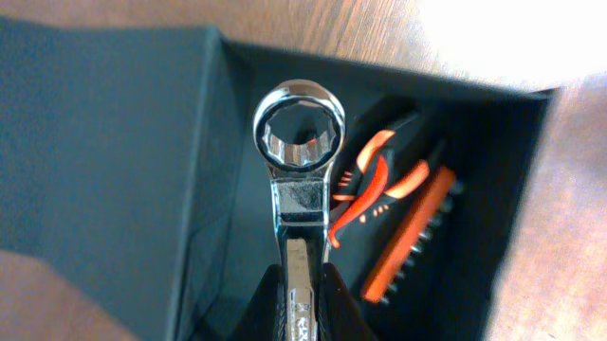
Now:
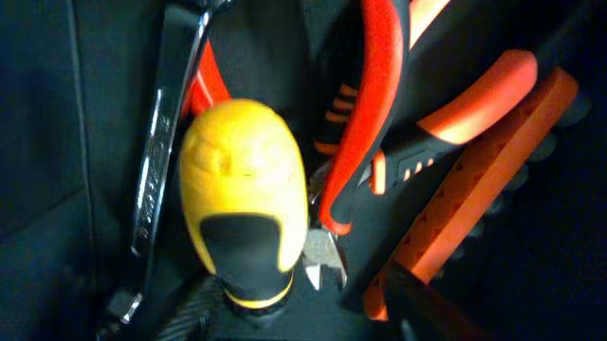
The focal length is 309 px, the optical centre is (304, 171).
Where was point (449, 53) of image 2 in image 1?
[395, 159]
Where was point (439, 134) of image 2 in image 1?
[389, 193]
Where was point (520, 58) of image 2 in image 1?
[422, 163]
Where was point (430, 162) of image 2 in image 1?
[386, 207]
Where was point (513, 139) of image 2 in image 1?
[426, 199]
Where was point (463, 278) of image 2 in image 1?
[420, 284]
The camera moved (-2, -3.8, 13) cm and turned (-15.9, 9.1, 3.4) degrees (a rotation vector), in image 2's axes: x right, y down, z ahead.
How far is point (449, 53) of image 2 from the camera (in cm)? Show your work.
Match in image 1: (395, 159)
Lens distortion: small
Without the rotation = (395, 159) rotated by (15.9, -9.1, -3.4) degrees = (343, 68)
Parallax in x = 343 − 449 = -106 px
Pixels from centre = 343 − 304 = 39 px
Depth = (focal length × move right − pixels from centre × move ahead) ÷ parallax = (309 × (-2) − 39 × 13) ÷ (-106) = (-618 − 507) ÷ (-106) = -1125 ÷ (-106) = 10.6 cm
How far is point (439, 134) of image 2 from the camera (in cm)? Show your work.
Match in image 1: (389, 193)
Lens distortion: small
Without the rotation = (389, 193) rotated by (15.9, -9.1, -3.4) degrees = (338, 103)
Parallax in x = 338 − 439 = -101 px
Pixels from centre = 338 − 304 = 34 px
Depth = (focal length × move right − pixels from centre × move ahead) ÷ parallax = (309 × (-2) − 34 × 13) ÷ (-101) = (-618 − 442) ÷ (-101) = -1060 ÷ (-101) = 10.5 cm
